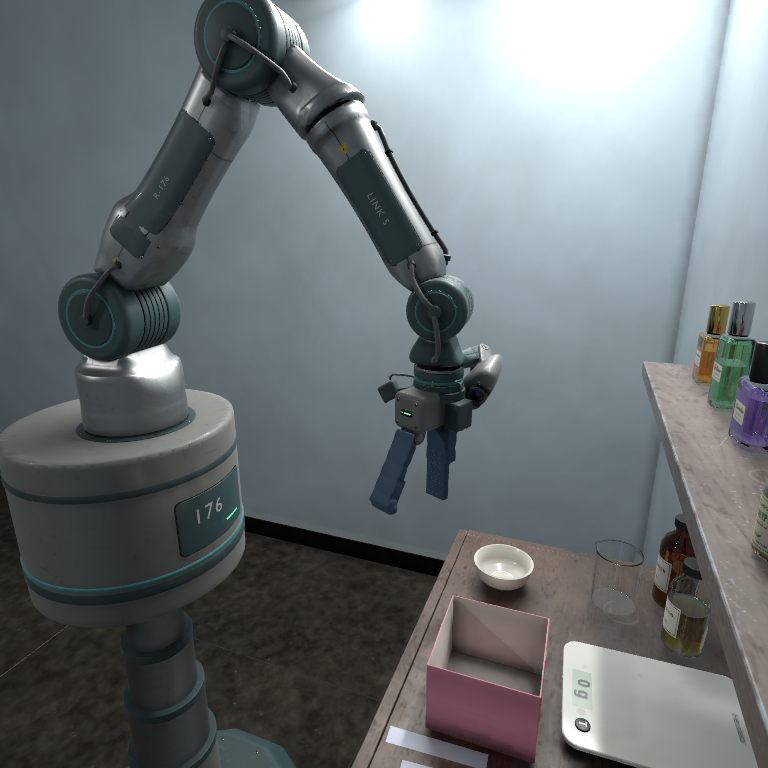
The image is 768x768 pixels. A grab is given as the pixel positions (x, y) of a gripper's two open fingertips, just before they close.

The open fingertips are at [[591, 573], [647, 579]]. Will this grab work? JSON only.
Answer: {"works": true}

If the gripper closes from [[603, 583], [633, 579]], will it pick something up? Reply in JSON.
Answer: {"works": false, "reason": "finger_hits_object"}

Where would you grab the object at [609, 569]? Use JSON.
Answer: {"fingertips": [[587, 570], [648, 584]]}

